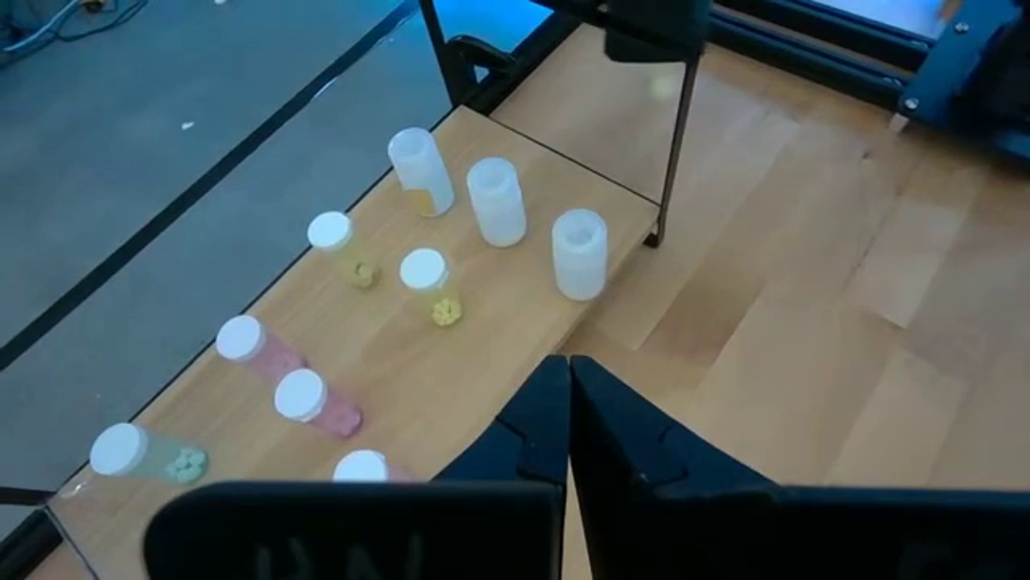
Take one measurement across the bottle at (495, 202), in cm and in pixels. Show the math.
Physical span ≈ 3.2 cm
Opposite edges: (474, 207), (522, 197)
Apparent span = √((522 − 474)² + (207 − 197)²) = 49 px
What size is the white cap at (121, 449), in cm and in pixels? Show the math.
Physical span ≈ 2.8 cm
Opposite edges: (92, 449), (147, 449)
Apparent span = 147 − 92 = 55 px
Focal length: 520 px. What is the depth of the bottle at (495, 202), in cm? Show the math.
Depth = focal length × physical span ÷ apparent span = 520 × 3.2 ÷ 49 = 34.0 cm
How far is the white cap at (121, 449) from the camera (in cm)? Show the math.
Depth = focal length × physical span ÷ apparent span = 520 × 2.8 ÷ 55 = 26.5 cm
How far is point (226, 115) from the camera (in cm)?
181.5
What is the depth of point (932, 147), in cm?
42.3
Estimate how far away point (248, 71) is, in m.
1.914
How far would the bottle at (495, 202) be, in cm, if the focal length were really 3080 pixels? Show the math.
Depth = focal length × physical span ÷ apparent span = 3080 × 3.2 ÷ 49 = 201.1 cm
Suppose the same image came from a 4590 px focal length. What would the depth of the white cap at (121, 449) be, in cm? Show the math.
Depth = focal length × physical span ÷ apparent span = 4590 × 2.8 ÷ 55 = 233.7 cm
